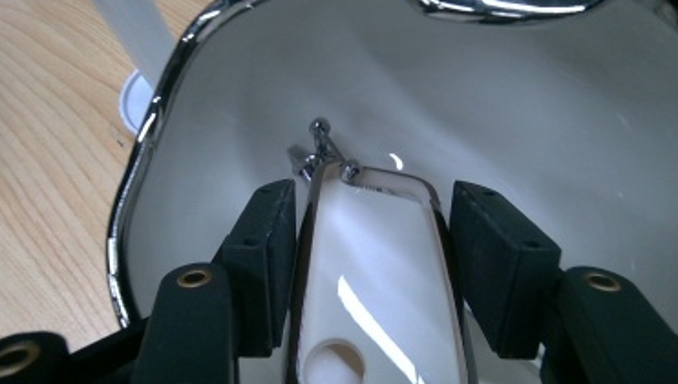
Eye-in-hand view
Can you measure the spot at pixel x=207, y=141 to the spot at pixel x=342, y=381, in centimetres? 6.1 centimetres
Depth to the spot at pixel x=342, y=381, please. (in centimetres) Close to 7.2 centimetres.
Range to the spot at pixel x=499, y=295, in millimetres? The spot at pixel x=499, y=295 sits about 74 millimetres away.
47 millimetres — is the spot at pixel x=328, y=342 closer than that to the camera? nope
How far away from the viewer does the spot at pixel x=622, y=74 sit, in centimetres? 8.4 centimetres, roughly.
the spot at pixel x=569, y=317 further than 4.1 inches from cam nope
